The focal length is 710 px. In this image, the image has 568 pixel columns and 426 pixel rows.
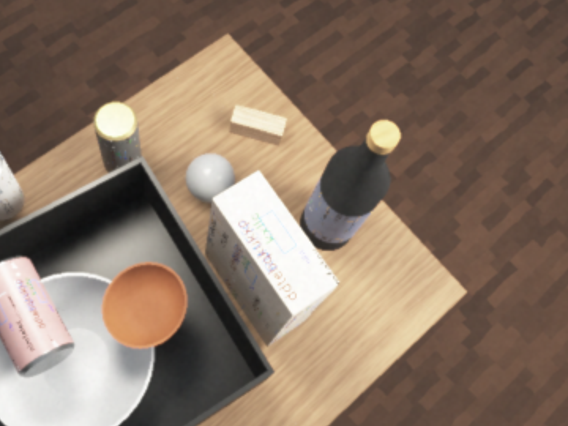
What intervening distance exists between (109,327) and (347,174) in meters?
0.325

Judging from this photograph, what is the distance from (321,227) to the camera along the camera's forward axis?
903 mm

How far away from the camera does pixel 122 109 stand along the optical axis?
855 millimetres

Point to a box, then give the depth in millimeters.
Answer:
[265,259], 729 millimeters

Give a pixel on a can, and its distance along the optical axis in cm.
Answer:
(24, 316), 76.6 cm

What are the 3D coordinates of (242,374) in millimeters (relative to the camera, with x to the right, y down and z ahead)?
(-53, 203, 905)

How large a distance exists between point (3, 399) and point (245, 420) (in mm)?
286

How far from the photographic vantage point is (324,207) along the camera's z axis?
0.849 meters

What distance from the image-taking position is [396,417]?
5.348ft

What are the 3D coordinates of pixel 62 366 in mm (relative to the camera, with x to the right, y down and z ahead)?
(-272, 188, 873)

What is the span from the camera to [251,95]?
3.400ft

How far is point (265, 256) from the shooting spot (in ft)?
2.395

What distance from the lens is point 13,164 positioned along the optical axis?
1.687 m

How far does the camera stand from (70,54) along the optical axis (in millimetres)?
1802
